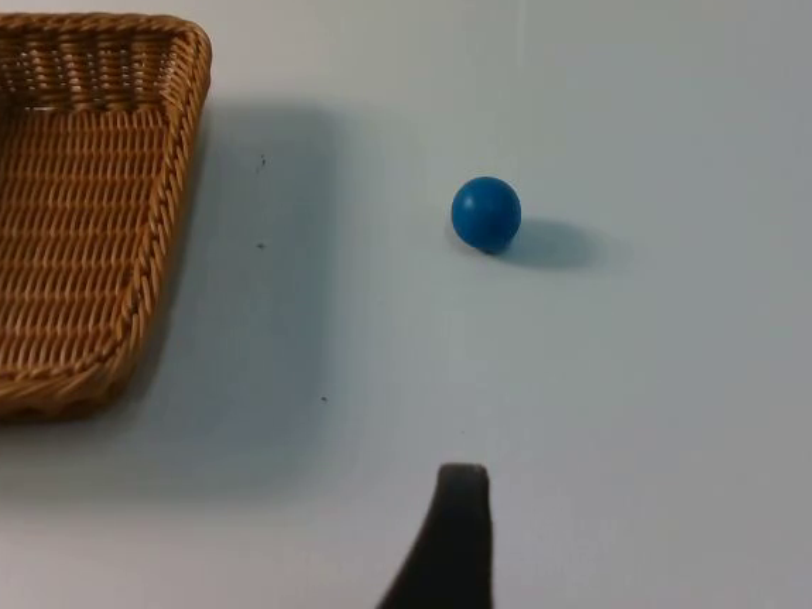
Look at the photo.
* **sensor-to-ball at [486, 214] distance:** 50.3 centimetres
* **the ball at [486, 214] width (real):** 4.3 centimetres
